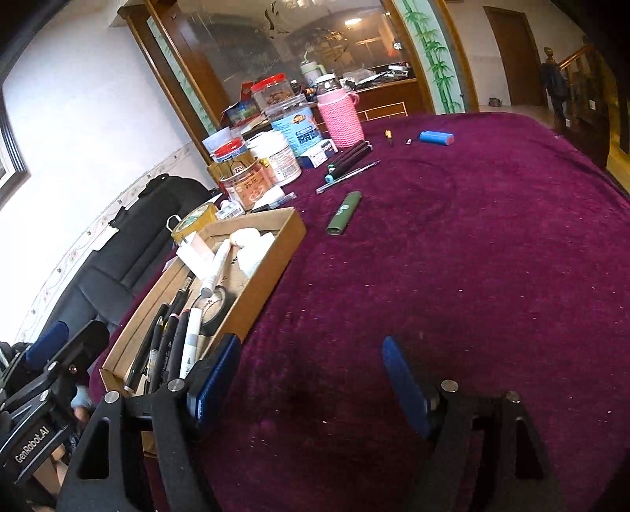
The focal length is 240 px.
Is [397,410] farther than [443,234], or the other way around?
[443,234]

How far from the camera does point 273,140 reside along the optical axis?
0.420m

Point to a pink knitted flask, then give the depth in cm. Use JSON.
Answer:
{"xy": [340, 116], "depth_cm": 45.3}

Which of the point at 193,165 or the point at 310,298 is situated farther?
the point at 193,165

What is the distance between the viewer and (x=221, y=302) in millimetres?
263

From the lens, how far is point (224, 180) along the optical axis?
399 mm

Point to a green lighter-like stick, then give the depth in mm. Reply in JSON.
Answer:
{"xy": [343, 212], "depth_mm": 292}

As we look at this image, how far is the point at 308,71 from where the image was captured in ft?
3.380

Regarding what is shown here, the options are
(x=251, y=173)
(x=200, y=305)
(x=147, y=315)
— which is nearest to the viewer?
(x=200, y=305)

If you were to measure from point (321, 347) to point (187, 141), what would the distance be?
2.036m

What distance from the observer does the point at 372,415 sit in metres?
0.133

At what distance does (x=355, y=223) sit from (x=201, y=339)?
8.75 inches

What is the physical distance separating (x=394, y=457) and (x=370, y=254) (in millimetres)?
185

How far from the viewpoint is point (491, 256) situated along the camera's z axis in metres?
0.174

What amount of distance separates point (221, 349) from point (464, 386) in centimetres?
14.4

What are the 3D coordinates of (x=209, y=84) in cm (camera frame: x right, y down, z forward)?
(-67.2, -123.7, 114.1)

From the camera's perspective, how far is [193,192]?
1.388 m

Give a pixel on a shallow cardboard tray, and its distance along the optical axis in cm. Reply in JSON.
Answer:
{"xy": [272, 271], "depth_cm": 24.7}

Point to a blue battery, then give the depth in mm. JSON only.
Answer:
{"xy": [436, 138], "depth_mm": 368}

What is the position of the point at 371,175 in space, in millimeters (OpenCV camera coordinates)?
(99, -157, 366)

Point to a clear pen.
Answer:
(349, 176)

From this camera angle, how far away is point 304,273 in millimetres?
258
